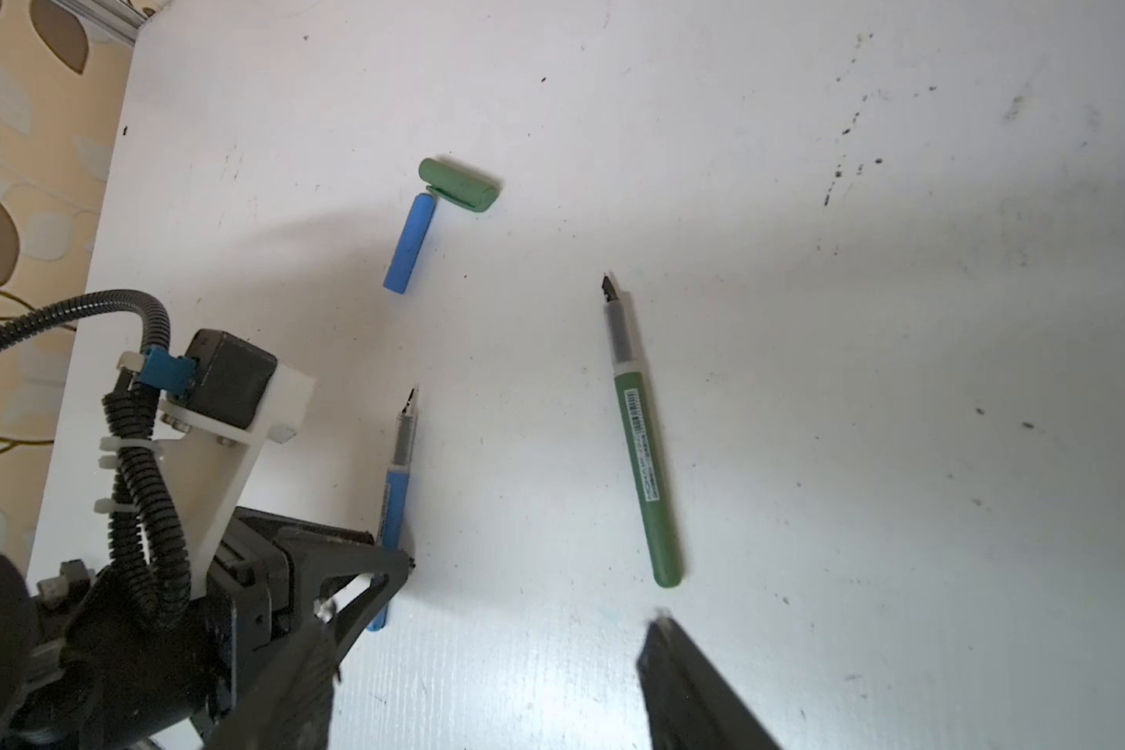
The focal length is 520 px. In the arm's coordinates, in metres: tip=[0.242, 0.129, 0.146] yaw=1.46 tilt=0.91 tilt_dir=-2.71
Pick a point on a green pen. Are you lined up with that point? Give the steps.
Green pen: at (643, 457)
Spot straight below the gripper: (671, 575)
Error right in the picture ≈ -0.006 m
Error up in the picture ≈ 0.043 m
Picture right, in the arm's axes = (cos(yaw), sin(yaw)) = (cos(1.46), sin(1.46)) = (0.111, 0.994)
Picture up, in the arm's axes = (-sin(yaw), cos(yaw)) = (-0.994, 0.111)
Move = error right × picture right + error up × picture up = -0.006 × (0.111, 0.994) + 0.043 × (-0.994, 0.111) = (-0.043, -0.001) m
Goal = tip + move = (0.242, 0.129) + (-0.043, -0.001) = (0.199, 0.128) m
Length of the move = √((-0.043)² + (-0.001)²) = 0.043 m
Lined up (within 0.02 m)? 0.043 ≥ 0.02, so no
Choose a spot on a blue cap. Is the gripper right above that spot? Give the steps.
Blue cap: at (407, 242)
Spot straight below the gripper: (671, 575)
Error right in the picture ≈ -0.137 m
Error up in the picture ≈ 0.169 m
Picture right, in the arm's axes = (cos(yaw), sin(yaw)) = (cos(1.46), sin(1.46)) = (0.111, 0.994)
Picture up, in the arm's axes = (-sin(yaw), cos(yaw)) = (-0.994, 0.111)
Move = error right × picture right + error up × picture up = -0.137 × (0.111, 0.994) + 0.169 × (-0.994, 0.111) = (-0.183, -0.117) m
Goal = tip + move = (0.242, 0.129) + (-0.183, -0.117) = (0.059, 0.012) m
Length of the move = √((-0.183)² + (-0.117)²) = 0.217 m
Lined up (within 0.02 m)? 0.217 ≥ 0.02, so no
